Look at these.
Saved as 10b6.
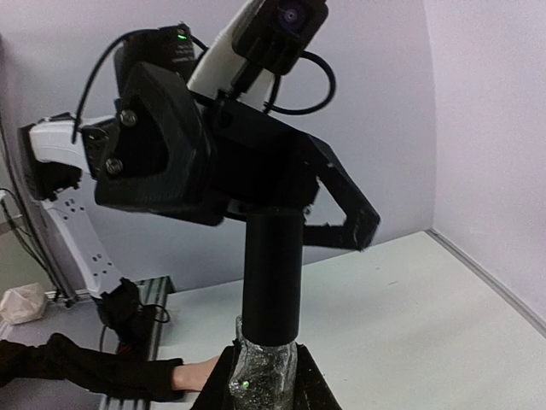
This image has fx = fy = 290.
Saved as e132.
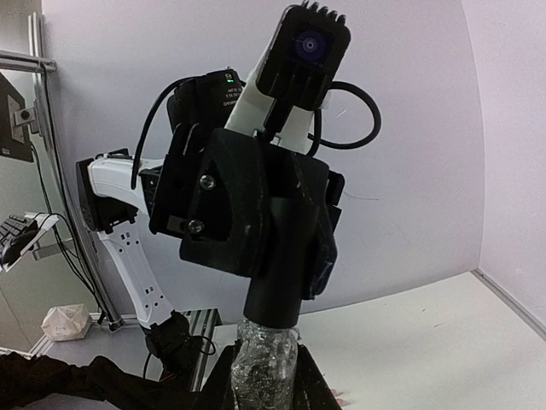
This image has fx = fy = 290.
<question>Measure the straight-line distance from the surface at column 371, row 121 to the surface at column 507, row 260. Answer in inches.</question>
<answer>19.3 in</answer>
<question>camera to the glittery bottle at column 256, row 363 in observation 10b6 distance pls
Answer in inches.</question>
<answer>2.8 in</answer>
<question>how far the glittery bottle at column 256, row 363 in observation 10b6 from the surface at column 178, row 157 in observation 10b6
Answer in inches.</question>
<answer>2.4 in</answer>
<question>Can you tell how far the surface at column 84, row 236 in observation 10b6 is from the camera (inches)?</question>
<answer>16.7 in</answer>
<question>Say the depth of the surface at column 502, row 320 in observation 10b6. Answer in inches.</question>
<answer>15.9 in</answer>
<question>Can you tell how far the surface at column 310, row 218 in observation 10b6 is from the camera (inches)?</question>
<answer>27.2 in</answer>
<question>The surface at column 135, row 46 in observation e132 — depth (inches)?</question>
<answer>21.3 in</answer>
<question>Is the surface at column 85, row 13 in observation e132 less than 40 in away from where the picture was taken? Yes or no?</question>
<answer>yes</answer>
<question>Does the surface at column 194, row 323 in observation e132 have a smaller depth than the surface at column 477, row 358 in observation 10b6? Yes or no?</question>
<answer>no</answer>
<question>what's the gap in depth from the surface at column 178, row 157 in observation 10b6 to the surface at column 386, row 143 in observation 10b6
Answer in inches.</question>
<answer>22.7 in</answer>
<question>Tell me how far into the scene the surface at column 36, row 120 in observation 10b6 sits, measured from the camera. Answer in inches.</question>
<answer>20.0 in</answer>
